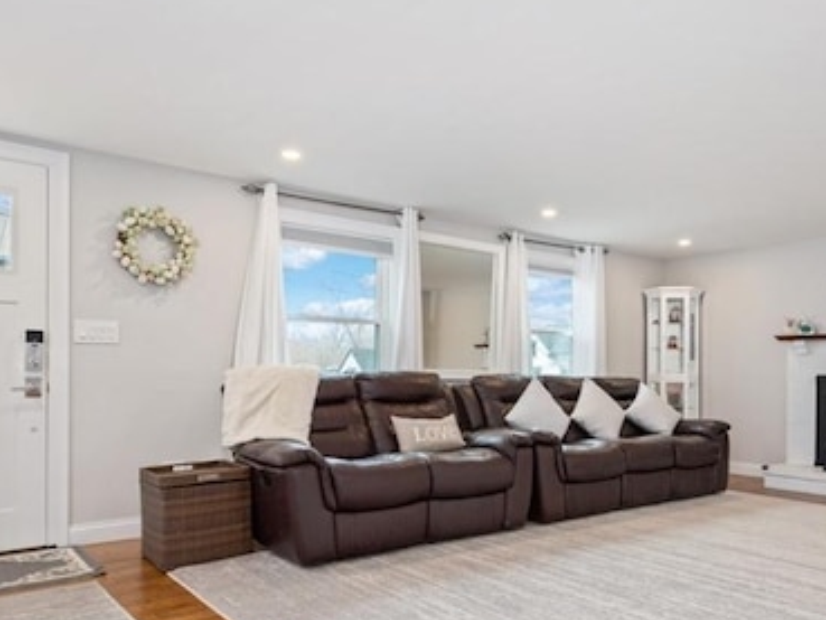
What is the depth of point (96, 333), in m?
4.22
